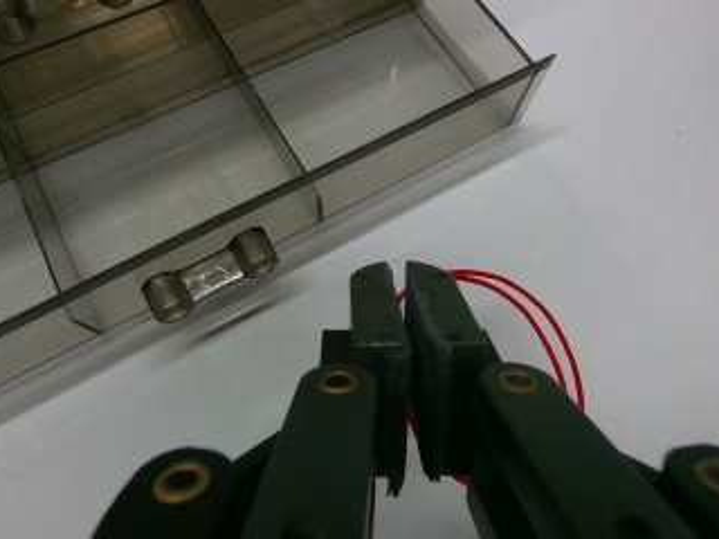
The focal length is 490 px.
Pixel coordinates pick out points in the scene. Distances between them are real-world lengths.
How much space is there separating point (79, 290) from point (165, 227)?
0.04 m

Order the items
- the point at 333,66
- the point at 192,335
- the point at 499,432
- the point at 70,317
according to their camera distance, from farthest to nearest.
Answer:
the point at 333,66
the point at 192,335
the point at 70,317
the point at 499,432

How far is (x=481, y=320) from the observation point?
14.5 cm

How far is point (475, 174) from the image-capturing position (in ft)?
0.54

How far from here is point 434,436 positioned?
7.8cm

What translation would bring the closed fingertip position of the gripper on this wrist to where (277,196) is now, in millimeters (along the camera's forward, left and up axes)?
(10, 30, 26)

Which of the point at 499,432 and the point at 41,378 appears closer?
the point at 499,432

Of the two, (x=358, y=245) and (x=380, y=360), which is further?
(x=358, y=245)

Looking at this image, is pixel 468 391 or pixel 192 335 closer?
pixel 468 391

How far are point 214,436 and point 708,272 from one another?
157 mm

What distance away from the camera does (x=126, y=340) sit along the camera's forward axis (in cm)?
14.0

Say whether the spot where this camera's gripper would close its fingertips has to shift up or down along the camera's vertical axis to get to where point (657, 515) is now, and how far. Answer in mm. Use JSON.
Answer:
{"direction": "down", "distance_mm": 16}

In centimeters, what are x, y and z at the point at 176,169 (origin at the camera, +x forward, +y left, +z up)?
(16.1, 6.1, 3.3)

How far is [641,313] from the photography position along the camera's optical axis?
14.8 cm

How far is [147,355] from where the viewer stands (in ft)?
0.46

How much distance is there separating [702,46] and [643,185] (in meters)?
0.07

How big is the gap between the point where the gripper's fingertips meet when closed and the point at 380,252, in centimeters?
4.1

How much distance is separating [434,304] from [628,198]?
11.4 cm

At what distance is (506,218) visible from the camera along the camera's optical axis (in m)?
0.16

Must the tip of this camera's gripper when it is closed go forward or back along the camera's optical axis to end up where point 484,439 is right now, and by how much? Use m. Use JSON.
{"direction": "back", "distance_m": 0.044}

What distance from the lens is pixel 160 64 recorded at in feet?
0.54

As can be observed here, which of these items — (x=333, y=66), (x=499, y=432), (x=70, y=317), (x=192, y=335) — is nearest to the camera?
(x=499, y=432)

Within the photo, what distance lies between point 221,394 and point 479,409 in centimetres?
8.8

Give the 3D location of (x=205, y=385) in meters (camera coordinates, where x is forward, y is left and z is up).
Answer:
(0.136, 0.043, -0.032)

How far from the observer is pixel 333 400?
0.211ft

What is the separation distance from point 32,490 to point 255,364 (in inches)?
2.53

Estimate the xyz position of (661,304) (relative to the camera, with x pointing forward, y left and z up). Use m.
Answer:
(0.149, -0.093, -0.011)
